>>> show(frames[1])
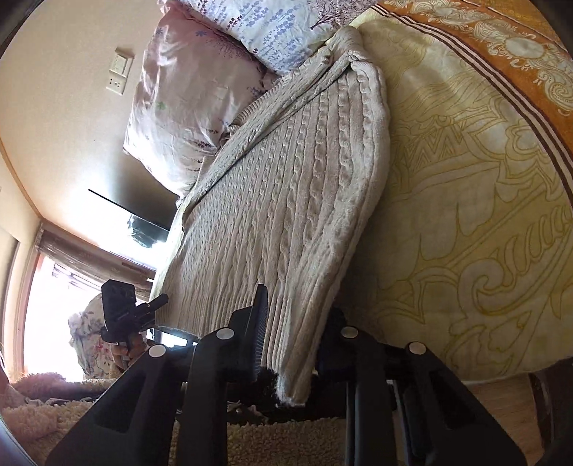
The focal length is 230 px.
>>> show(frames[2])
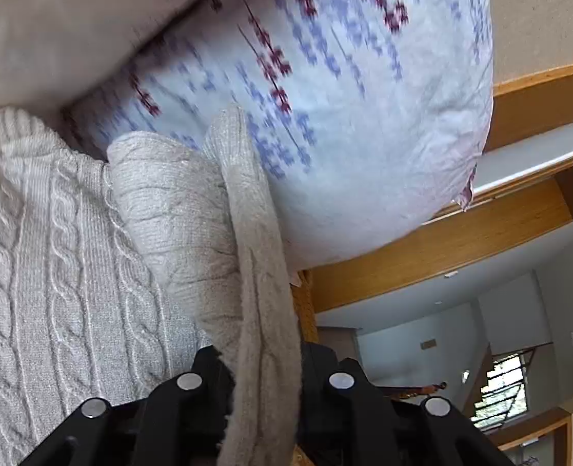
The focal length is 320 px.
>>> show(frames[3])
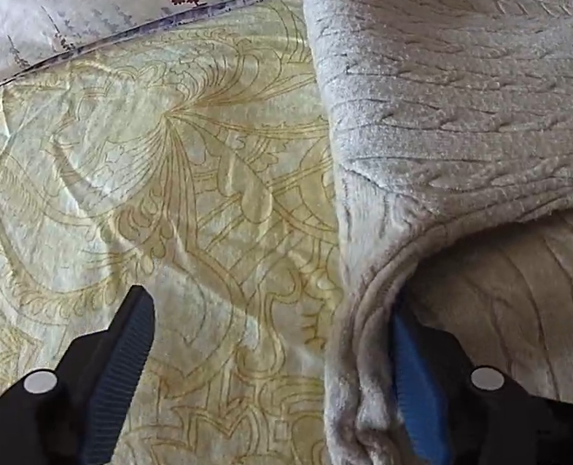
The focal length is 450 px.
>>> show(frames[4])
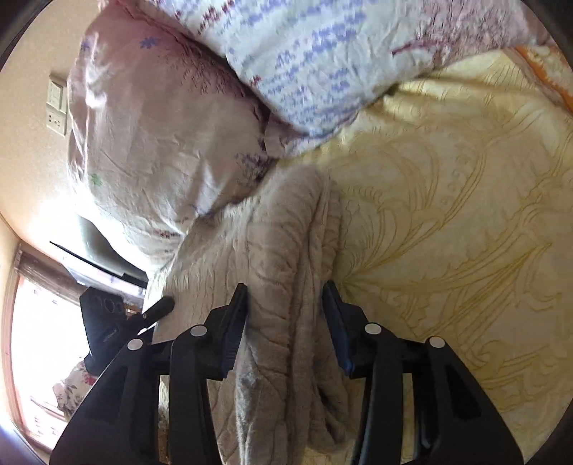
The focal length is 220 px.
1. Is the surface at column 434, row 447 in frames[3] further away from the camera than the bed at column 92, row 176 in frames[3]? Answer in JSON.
{"result": false}
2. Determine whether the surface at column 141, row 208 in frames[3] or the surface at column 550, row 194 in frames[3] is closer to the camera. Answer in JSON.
{"result": "surface at column 550, row 194 in frames[3]"}
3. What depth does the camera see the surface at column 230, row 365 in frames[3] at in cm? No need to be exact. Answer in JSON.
{"result_cm": 13}
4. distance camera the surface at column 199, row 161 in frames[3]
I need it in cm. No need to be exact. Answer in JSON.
{"result_cm": 18}
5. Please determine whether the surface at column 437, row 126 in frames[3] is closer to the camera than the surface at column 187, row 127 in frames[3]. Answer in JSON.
{"result": true}
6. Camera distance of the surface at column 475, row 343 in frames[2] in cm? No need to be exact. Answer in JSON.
{"result_cm": 310}
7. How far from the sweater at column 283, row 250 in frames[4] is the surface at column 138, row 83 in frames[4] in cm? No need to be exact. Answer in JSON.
{"result_cm": 23}
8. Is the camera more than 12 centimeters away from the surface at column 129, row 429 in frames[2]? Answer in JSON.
{"result": false}
